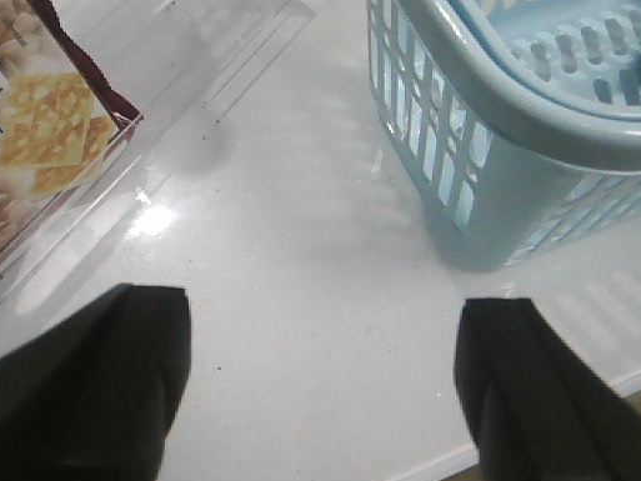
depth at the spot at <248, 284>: 37.0 cm.
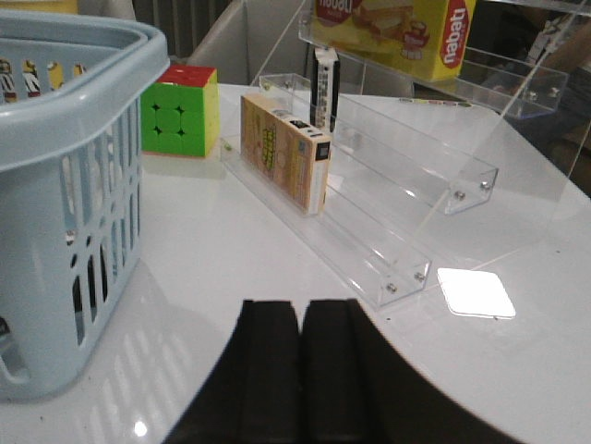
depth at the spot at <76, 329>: 26.8 cm.
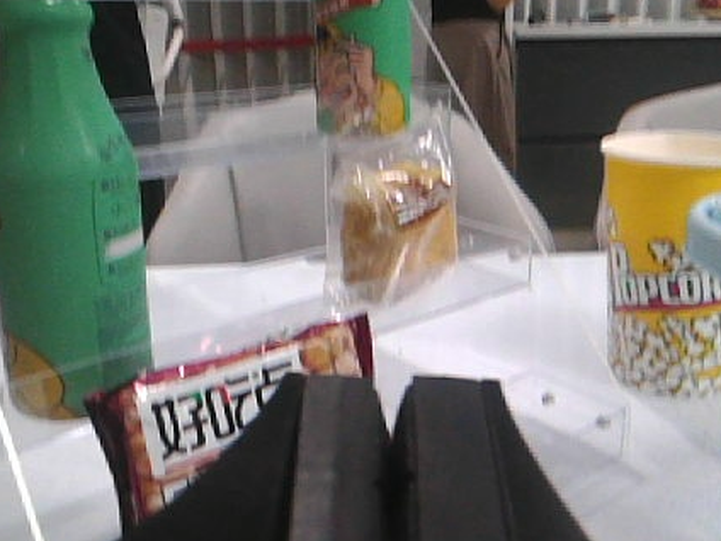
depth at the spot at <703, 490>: 49.6 cm.
